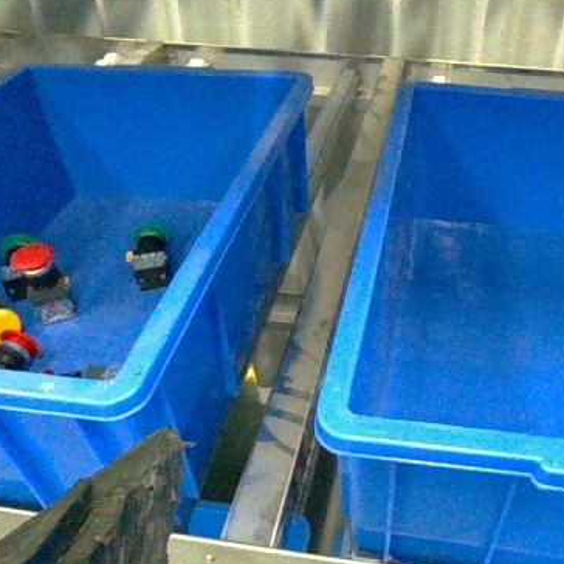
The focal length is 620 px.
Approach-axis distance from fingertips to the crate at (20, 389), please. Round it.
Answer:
20 centimeters
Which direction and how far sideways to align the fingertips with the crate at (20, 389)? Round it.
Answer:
left 21 centimeters
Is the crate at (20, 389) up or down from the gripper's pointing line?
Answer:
down
